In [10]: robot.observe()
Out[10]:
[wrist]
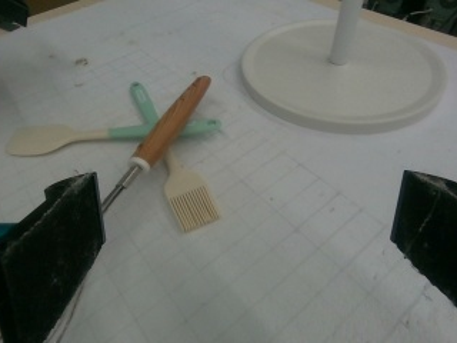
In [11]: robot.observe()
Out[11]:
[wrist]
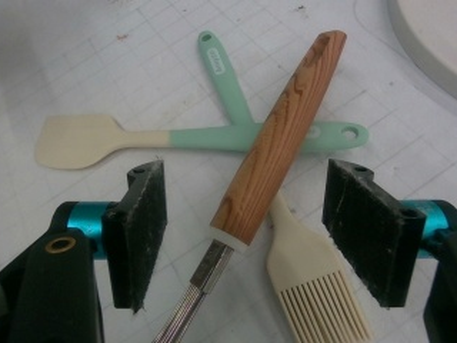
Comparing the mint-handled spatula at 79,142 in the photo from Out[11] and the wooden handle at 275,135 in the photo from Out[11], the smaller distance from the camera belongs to the wooden handle.
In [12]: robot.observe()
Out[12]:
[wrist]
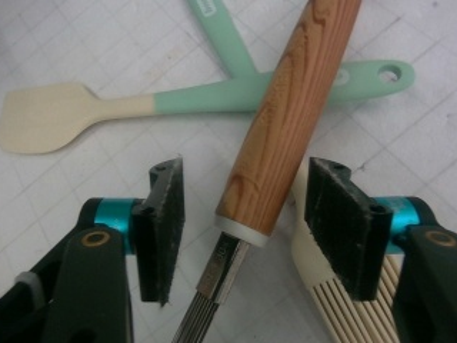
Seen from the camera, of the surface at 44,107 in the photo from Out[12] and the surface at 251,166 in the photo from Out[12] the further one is the surface at 44,107 in the photo from Out[12].
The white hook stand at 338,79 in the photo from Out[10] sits 0.317 meters from the camera.
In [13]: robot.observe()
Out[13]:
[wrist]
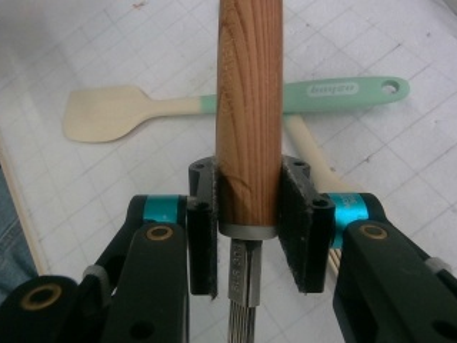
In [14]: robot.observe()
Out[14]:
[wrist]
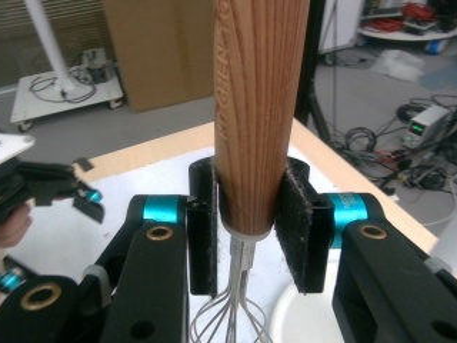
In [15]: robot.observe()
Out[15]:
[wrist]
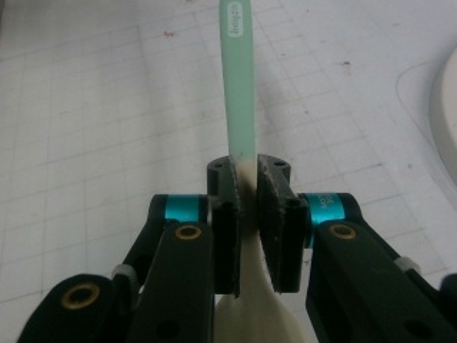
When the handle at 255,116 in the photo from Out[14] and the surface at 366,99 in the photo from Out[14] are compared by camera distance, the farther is the surface at 366,99 in the photo from Out[14].
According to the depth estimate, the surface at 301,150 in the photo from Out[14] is 0.599 meters from the camera.
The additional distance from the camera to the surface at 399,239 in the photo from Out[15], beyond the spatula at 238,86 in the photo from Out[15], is 0.041 meters.
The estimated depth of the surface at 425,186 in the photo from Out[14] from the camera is 1.362 meters.
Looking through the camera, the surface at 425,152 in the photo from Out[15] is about 0.177 meters away.
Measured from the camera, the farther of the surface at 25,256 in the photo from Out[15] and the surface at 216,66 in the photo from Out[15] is the surface at 216,66 in the photo from Out[15].
